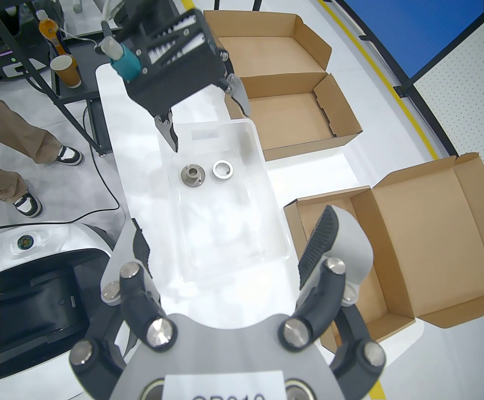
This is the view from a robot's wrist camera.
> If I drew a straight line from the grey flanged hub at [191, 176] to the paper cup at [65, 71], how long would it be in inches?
Close to 26.5 inches.
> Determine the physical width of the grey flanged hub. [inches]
2.2 inches, roughly.
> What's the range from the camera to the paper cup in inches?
Around 23.1 inches.
